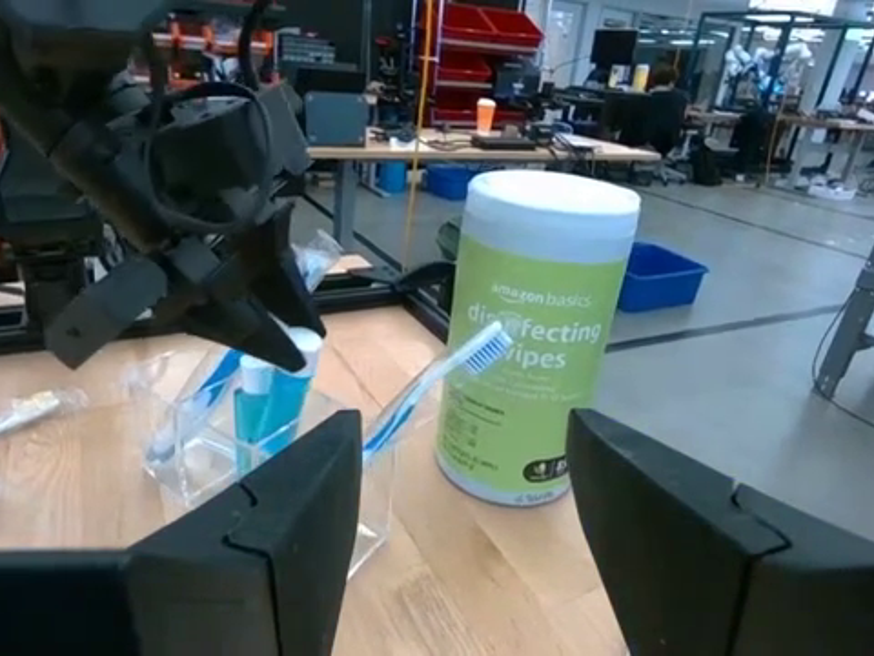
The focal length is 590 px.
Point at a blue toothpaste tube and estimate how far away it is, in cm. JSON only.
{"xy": [264, 398], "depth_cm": 36.5}
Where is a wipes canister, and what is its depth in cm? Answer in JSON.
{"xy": [536, 328], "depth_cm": 34.9}
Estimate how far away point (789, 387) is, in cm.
240.9
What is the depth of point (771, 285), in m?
3.55
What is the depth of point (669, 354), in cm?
259.7
